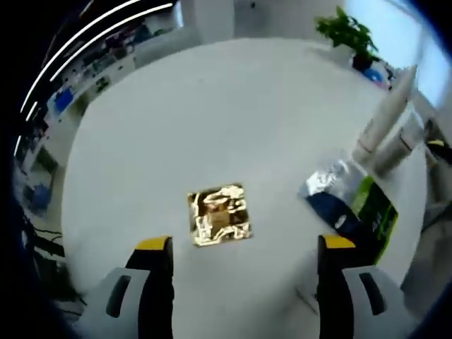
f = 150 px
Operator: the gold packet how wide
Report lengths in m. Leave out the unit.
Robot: 0.06
